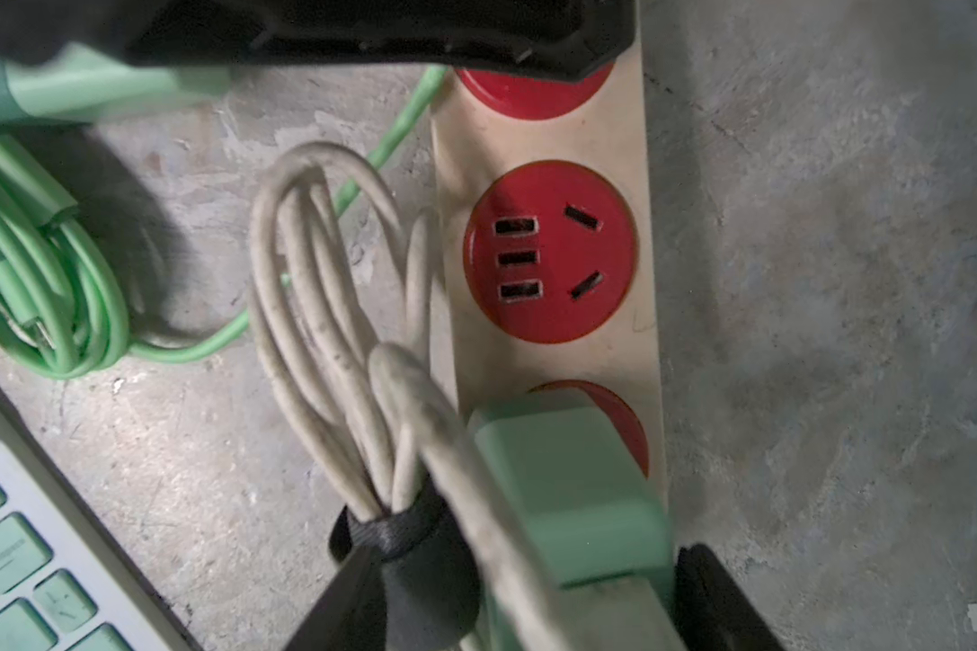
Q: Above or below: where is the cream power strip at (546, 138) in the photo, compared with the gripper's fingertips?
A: above
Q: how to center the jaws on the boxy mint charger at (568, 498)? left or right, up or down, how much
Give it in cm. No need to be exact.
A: right by 1cm, up by 2cm
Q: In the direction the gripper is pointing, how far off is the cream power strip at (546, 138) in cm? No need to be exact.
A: 6cm
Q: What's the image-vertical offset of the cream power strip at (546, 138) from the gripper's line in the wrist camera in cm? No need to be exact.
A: up by 5cm
